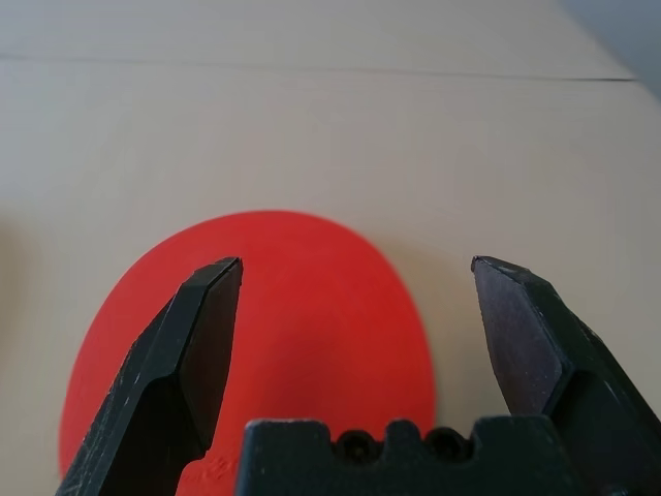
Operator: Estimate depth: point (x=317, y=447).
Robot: 0.061 metres or so.
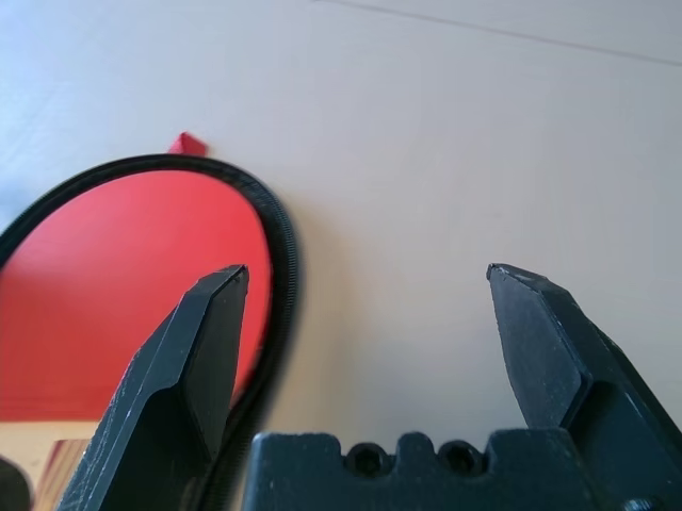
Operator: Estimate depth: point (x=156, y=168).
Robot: 0.264 metres or so.
